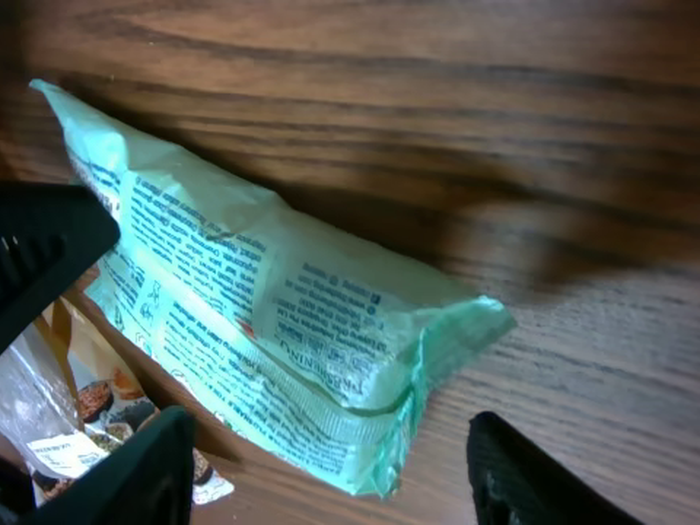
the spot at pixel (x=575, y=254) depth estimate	3.7 inches
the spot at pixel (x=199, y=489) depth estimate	8.4 inches
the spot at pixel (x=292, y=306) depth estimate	4.0 inches
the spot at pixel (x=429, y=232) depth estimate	4.2 inches
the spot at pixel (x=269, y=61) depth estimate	4.0 inches
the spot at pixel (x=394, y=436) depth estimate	4.2 inches
